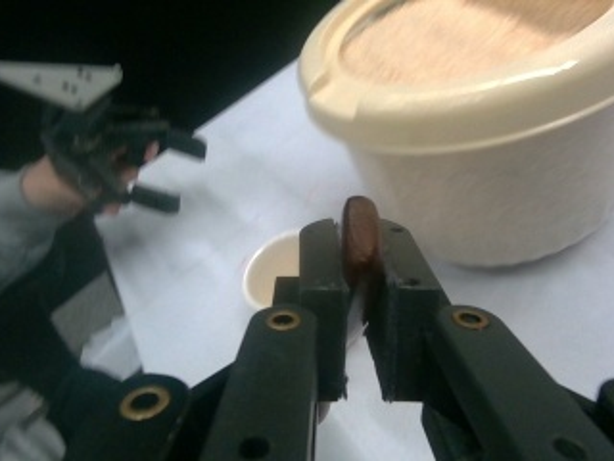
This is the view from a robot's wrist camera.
Depth reading at point (94, 356)? (Unit: cm) about 119.4 cm
For this photo, is point (52, 191) or point (432, 252) closer to the camera? point (432, 252)
camera to point (173, 66) distance pls
(Unit: cm) about 116.8 cm
Roughly how far is point (52, 191) from point (286, 314) in the actual scene? (Unit: cm) about 39.7 cm
From the camera, how far is point (286, 314)? (Unit: cm) about 7.4 cm
Depth reading at point (225, 241)? (Unit: cm) about 41.5 cm
What's the spatial distance between point (94, 356) and point (173, 66)? (Unit: cm) about 85.0 cm
Are the camera and point (258, 191) separated by more than 70 cm? Reply YES or NO. NO
